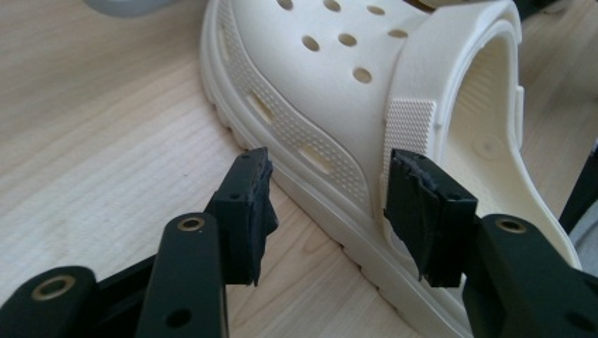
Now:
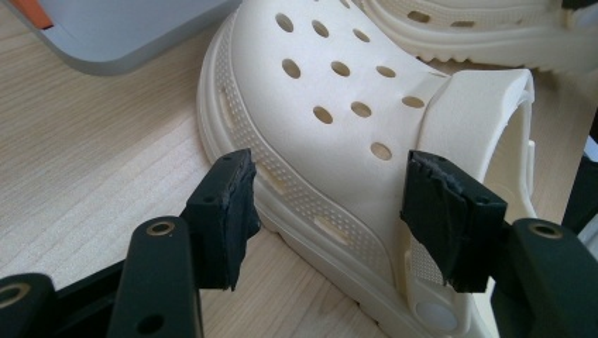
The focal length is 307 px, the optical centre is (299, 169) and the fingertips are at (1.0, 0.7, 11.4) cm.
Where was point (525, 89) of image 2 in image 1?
[503, 17]
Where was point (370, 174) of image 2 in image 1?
[351, 97]
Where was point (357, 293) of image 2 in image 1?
[343, 234]
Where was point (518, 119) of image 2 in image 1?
[503, 56]
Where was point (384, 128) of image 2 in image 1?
[367, 55]
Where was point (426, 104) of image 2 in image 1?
[408, 36]
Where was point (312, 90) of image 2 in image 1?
[302, 21]
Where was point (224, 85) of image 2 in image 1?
[224, 20]
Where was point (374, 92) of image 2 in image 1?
[361, 25]
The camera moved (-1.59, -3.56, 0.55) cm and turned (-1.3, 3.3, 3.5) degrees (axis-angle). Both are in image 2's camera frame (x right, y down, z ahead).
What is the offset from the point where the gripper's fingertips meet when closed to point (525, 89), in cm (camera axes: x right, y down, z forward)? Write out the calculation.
Same point in image 1: (503, 17)
Lens distortion: small
Without the rotation = (503, 17) rotated by (1.3, -3.3, -3.5) degrees = (471, 2)
Disparity in y = 2 - 89 = -87 px
Pixels from centre = 2 - 169 = -167 px
Depth = (focal length * move down - pixels from centre * move ahead) / disparity = (307 * (-3.56) - (-167) * 0.55) / (-87) = (-1092.92 - (-91.85)) / (-87) = -1001.07 / (-87) = 11.5 cm
Right of the camera = (x - centre x) * depth / focal length = (525 - 299) * 11.5 / 307 = 8.5 cm
Down from the camera = (y - centre y) * depth / focal length = (89 - 169) * 11.5 / 307 = -3.0 cm
Offset = (right, down, depth) - fingertips = (8.5, -3.0, 11.5) - (1.0, 0.7, 11.4) = (7.5, -3.7, 0.1) cm
Between the fingers? no
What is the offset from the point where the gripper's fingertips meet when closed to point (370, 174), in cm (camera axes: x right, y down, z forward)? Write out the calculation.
Same point in image 1: (351, 97)
Lens distortion: small
Without the rotation = (351, 97) rotated by (1.3, -3.3, -3.5) degrees = (329, 88)
Disparity in y = 88 - 174 = -86 px
Pixels from centre = 88 - 169 = -81 px
Depth = (focal length * move down - pixels from centre * move ahead) / disparity = (307 * (-3.56) - (-81) * 0.55) / (-86) = (-1092.92 - (-44.55)) / (-86) = -1048.37 / (-86) = 12.2 cm
Right of the camera = (x - centre x) * depth / focal length = (370 - 299) * 12.2 / 307 = 2.8 cm
Down from the camera = (y - centre y) * depth / focal length = (174 - 169) * 12.2 / 307 = 0.2 cm
Offset = (right, down, depth) - fingertips = (2.8, 0.2, 12.2) - (1.0, 0.7, 11.4) = (1.8, -0.5, 0.8) cm
Between the fingers? maybe
